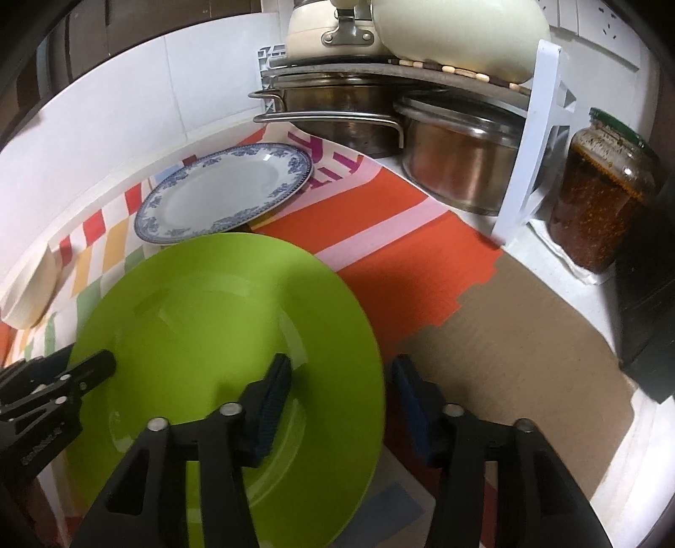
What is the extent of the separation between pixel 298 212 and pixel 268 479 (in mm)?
199

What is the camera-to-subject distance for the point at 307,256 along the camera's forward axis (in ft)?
0.484

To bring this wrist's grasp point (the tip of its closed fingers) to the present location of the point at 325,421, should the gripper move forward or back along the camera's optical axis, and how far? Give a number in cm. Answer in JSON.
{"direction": "back", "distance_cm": 3.1}

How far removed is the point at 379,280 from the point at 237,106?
1.222 feet

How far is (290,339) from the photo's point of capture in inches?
5.09

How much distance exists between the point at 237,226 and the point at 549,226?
0.297 m

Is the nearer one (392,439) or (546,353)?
(392,439)

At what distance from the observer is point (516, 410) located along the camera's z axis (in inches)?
4.17

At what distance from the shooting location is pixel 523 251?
181 mm

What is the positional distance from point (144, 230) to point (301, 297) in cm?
20.3

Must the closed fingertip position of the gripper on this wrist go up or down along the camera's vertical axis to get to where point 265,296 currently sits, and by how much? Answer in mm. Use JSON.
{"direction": "up", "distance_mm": 33}

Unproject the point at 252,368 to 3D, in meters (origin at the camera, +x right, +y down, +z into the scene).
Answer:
(-0.046, 0.041, 0.125)

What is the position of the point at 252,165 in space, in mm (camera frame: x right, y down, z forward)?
(-111, -155, 285)

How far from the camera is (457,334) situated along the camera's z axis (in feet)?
0.454

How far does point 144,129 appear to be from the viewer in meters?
0.241

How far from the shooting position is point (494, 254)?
178 mm

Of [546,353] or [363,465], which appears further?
[546,353]

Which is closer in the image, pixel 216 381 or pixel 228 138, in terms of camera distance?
pixel 216 381

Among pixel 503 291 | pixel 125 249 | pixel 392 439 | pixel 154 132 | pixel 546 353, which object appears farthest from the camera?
pixel 154 132

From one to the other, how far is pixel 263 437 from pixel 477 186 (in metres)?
0.234

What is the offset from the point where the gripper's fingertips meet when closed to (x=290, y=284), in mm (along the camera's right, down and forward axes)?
(-29, -40, 13)

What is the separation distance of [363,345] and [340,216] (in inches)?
5.19

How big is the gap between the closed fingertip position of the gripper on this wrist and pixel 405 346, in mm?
35

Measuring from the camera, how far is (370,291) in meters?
0.161

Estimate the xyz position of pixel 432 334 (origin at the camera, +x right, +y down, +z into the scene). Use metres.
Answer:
(0.052, 0.025, 0.140)

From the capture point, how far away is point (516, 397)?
11.1 cm

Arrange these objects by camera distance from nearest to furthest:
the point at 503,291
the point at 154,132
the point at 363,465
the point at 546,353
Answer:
the point at 363,465 < the point at 546,353 < the point at 503,291 < the point at 154,132
